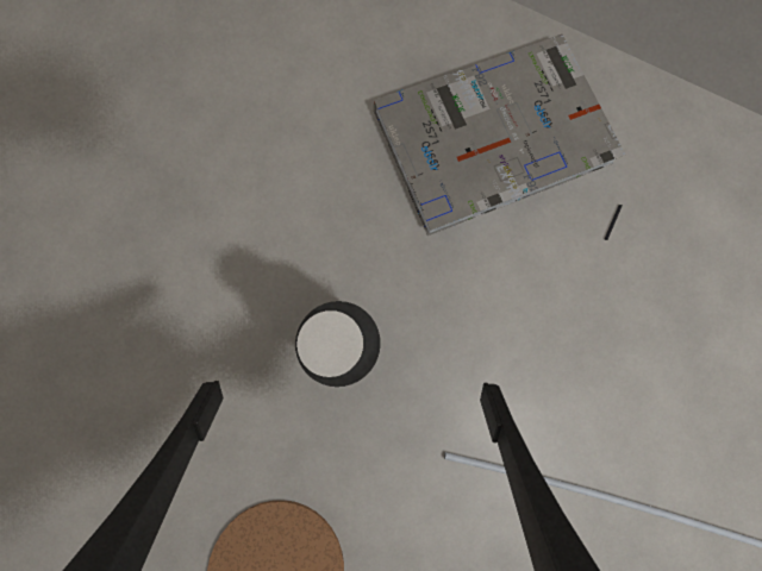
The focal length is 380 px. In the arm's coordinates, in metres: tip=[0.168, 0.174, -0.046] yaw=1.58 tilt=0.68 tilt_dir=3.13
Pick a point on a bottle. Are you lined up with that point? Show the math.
Bottle: pixel (337, 344)
Spot straight below the gripper: (356, 378)
Gap right in the picture ≈ -0.008 m
Gap up in the picture ≈ 0.018 m
Picture right, in the arm's axes = (cos(yaw), sin(yaw)) = (cos(1.58), sin(1.58)) = (-0.009, 1.000)
Picture up, in the arm's axes = (-sin(yaw), cos(yaw)) = (-1.000, -0.009)
Move = gap right · picture right + gap up · picture up = -0.008 · (-0.009, 1.000) + 0.018 · (-1.000, -0.009) = (-0.018, -0.008) m
New position = tip + move = (0.168, 0.174) + (-0.018, -0.008) = (0.150, 0.166) m
Length of the move = √((-0.018)² + (-0.008)²) = 0.01970 m
Lined up (within 0.02 m)? 0.01970 < 0.02, so yes
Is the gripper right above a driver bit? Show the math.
Driver bit: pixel (613, 221)
Spot straight below the gripper: (356, 378)
Gap right in the picture ≈ 0.223 m
Gap up in the picture ≈ 0.128 m
Picture right, in the arm's axes = (cos(yaw), sin(yaw)) = (cos(1.58), sin(1.58)) = (-0.009, 1.000)
Picture up, in the arm's axes = (-sin(yaw), cos(yaw)) = (-1.000, -0.009)
Move = gap right · picture right + gap up · picture up = 0.223 · (-0.009, 1.000) + 0.128 · (-1.000, -0.009) = (-0.130, 0.222) m
New position = tip + move = (0.168, 0.174) + (-0.130, 0.222) = (0.038, 0.396) m
Length of the move = √((-0.130)² + 0.222²) = 0.257 m
Lined up (within 0.02 m)? 0.257 ≥ 0.02, so no
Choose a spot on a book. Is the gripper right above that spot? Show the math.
Book: pixel (495, 132)
Spot straight below the gripper: (356, 378)
Gap right in the picture ≈ 0.115 m
Gap up in the picture ≈ 0.202 m
Picture right, in the arm's axes = (cos(yaw), sin(yaw)) = (cos(1.58), sin(1.58)) = (-0.009, 1.000)
Picture up, in the arm's axes = (-sin(yaw), cos(yaw)) = (-1.000, -0.009)
Move = gap right · picture right + gap up · picture up = 0.115 · (-0.009, 1.000) + 0.202 · (-1.000, -0.009) = (-0.203, 0.113) m
New position = tip + move = (0.168, 0.174) + (-0.203, 0.113) = (-0.035, 0.287) m
Length of the move = √((-0.203)² + 0.113²) = 0.232 m
Lined up (within 0.02 m)? 0.232 ≥ 0.02, so no
